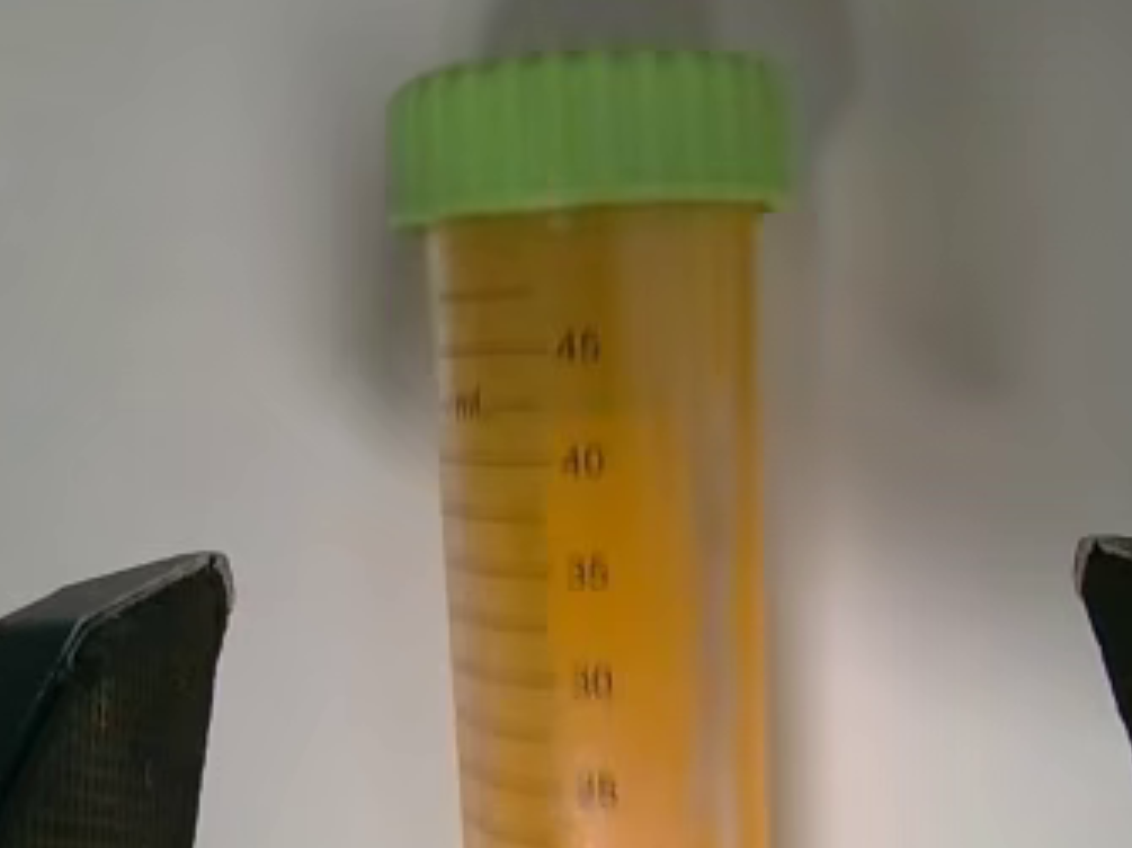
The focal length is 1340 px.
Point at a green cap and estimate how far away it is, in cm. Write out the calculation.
Location: (542, 130)
Edge pixels: (389, 144), (784, 124)
Span in the image = sqrt((784 - 389)**2 + (144 - 124)**2) = 396 px
True span ~ 3.3 cm
Depth = focal length * true span / span in the image = 1340 * 3.3 / 396 = 11.2 cm
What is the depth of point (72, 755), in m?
0.074
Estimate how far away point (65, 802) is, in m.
0.073
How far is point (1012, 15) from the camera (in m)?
0.117
